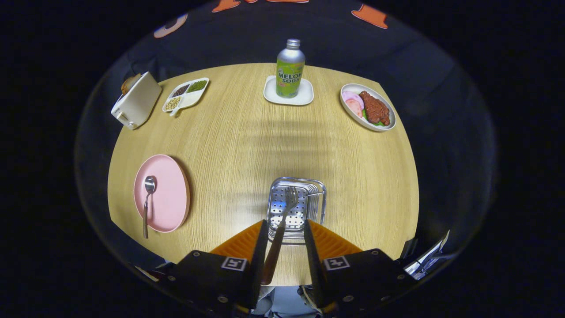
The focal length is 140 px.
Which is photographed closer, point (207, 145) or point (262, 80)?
point (207, 145)

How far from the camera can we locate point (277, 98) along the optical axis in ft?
1.134

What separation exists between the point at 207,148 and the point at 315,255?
0.314 meters

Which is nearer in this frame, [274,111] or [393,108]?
[274,111]

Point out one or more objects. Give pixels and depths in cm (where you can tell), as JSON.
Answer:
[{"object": "spoon", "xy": [147, 200]}, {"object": "pink plate", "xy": [169, 194], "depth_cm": 24.6}, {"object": "wire cutlery holder", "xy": [301, 206]}, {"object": "fork", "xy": [282, 221]}]

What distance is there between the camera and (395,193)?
0.925 ft

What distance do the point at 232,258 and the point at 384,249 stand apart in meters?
0.366

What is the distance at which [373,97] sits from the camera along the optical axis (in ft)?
1.123

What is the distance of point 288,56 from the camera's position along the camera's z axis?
209 millimetres

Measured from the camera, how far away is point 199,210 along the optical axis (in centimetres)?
24.7

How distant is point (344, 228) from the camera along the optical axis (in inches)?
9.94

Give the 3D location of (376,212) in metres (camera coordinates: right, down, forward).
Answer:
(0.205, 0.124, 0.265)

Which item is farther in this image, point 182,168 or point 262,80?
point 262,80

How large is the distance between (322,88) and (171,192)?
0.523 metres

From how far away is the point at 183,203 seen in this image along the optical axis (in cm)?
24.2

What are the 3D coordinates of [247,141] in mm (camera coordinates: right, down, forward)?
(-83, -58, 304)

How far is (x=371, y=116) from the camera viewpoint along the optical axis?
32.4cm

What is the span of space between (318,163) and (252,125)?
181mm
